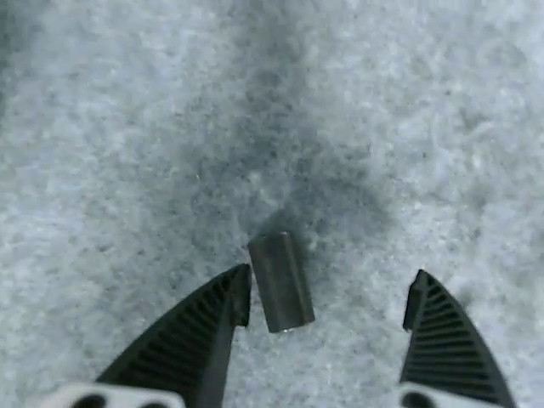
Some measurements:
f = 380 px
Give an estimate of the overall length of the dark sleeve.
1.3 inches
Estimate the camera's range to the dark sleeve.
5.5 inches
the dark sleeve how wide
0.7 inches
